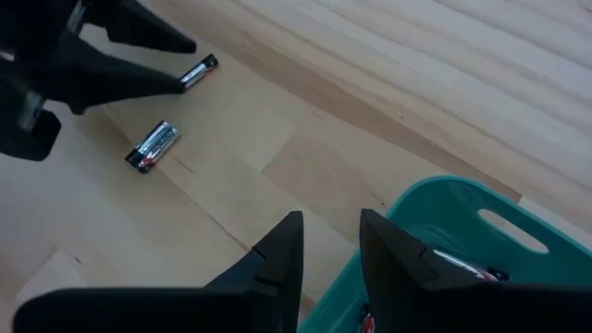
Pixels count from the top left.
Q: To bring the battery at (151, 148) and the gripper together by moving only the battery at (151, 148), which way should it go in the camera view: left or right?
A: right
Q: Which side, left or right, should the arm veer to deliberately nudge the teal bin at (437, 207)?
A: right
